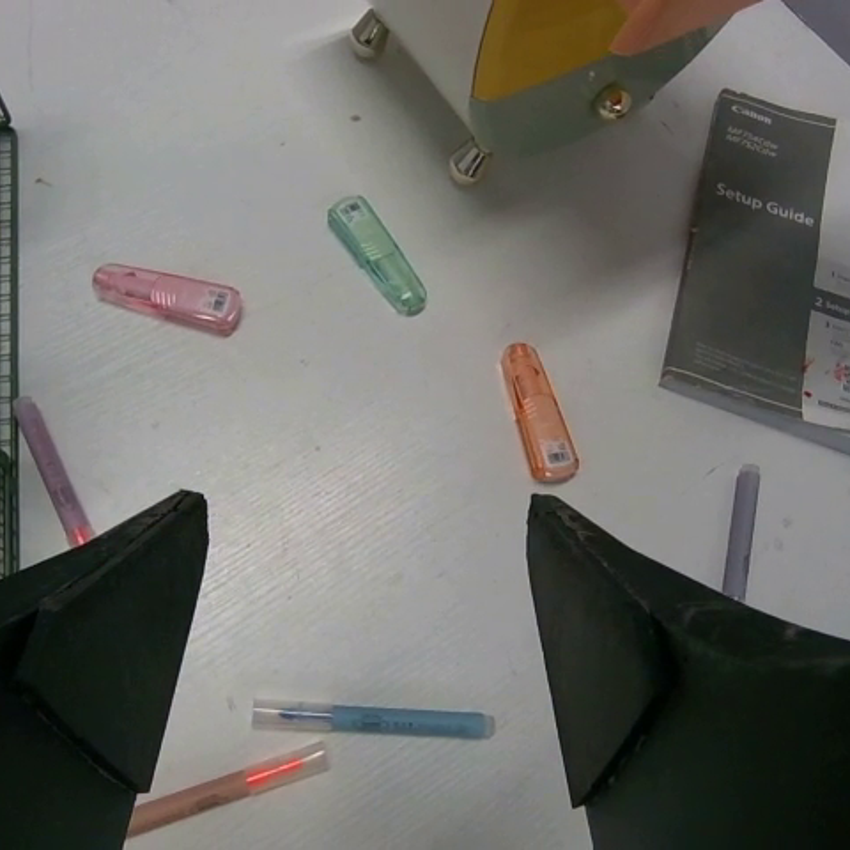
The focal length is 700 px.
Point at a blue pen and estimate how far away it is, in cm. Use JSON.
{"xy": [372, 721], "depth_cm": 33.7}
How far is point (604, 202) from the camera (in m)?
0.47
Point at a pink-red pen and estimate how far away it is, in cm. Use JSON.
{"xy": [225, 790], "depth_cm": 32.0}
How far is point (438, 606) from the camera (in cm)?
36.7
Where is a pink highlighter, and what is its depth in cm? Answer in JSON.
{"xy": [167, 298], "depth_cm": 39.6}
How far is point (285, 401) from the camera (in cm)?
39.6
